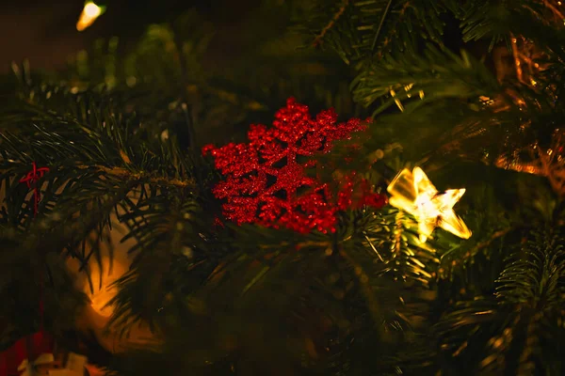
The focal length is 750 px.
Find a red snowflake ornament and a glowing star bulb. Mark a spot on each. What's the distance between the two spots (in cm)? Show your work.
Red snowflake ornament: pixel (283, 174), depth ≈ 37.9 cm
Glowing star bulb: pixel (427, 203), depth ≈ 35.2 cm
Gap across the image ≈ 6.9 cm
Depth gap = 37.9 - 35.2 = 2.7 cm
Straight-line distance = sqrt(gap across the image^2 + depth gap^2) = sqrt(6.9^2 + 2.7^2) = 7.4 cm
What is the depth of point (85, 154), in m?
0.38
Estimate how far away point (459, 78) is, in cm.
29.6
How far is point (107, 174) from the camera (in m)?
0.38
